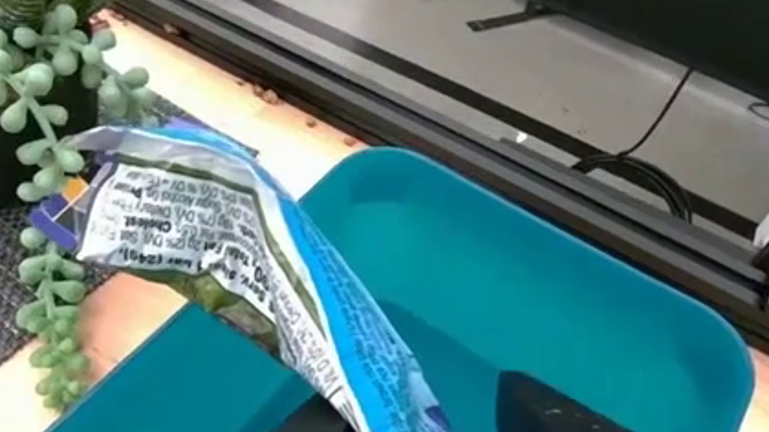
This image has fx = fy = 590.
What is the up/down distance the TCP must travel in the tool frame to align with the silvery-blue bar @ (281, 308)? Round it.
Up by 2 cm.
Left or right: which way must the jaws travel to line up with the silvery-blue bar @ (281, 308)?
Left.
